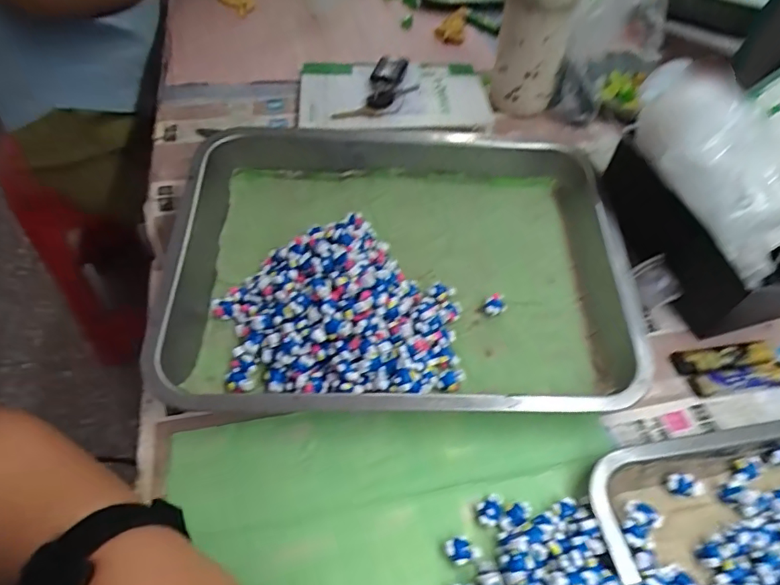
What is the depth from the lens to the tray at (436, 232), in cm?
40.7
